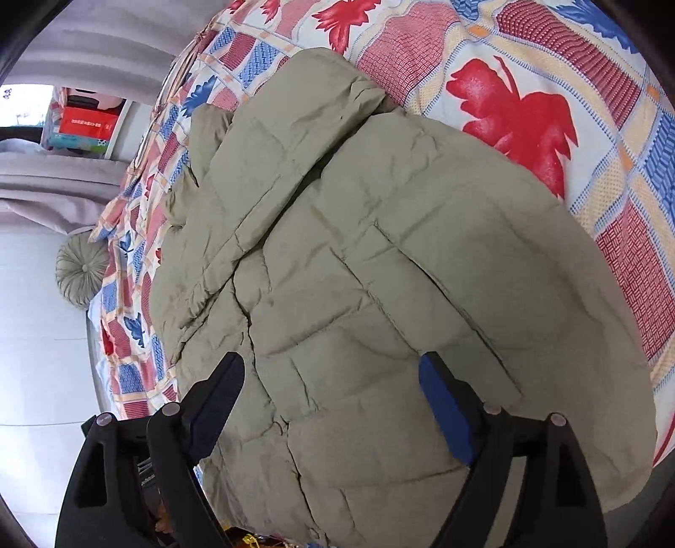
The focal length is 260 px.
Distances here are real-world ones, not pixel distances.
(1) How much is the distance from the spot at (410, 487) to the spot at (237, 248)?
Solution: 261 mm
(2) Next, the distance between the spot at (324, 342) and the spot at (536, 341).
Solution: 141 mm
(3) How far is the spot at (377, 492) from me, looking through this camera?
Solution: 140 mm
